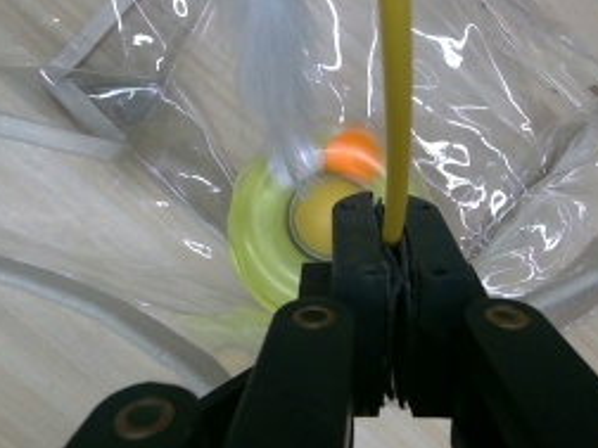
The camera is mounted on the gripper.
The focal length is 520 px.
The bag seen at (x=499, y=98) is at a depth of 28.2 cm.
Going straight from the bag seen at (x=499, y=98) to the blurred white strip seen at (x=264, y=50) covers 13.4 cm.
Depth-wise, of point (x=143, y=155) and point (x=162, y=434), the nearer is point (x=162, y=434).
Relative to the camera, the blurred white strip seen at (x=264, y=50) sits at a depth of 27.7 cm.
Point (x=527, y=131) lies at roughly 28.3 cm from the camera.
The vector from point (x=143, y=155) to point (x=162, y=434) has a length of 24.1 cm.
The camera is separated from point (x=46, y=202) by 28.2 cm.
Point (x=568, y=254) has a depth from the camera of 29.0 cm.
